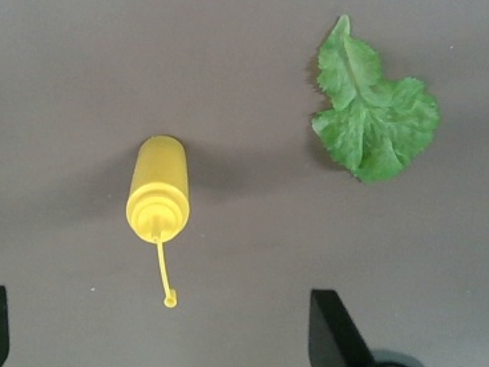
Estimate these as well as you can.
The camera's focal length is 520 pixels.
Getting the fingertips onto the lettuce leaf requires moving 20 centimeters to the right, 1 centimeter up and 35 centimeters forward.
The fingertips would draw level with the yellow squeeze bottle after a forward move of 21 centimeters.
